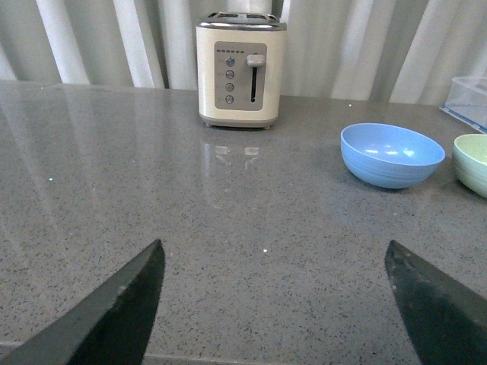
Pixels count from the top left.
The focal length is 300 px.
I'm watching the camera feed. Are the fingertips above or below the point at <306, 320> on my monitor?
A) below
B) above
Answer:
B
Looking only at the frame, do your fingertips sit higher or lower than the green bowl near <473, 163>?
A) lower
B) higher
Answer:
A
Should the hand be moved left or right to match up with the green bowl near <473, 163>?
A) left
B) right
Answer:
B
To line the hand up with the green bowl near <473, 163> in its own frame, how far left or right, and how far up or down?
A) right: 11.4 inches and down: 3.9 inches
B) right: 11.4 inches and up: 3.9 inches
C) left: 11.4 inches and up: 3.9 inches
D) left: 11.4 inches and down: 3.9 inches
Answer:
A
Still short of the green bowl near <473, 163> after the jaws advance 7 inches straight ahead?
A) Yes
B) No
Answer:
A
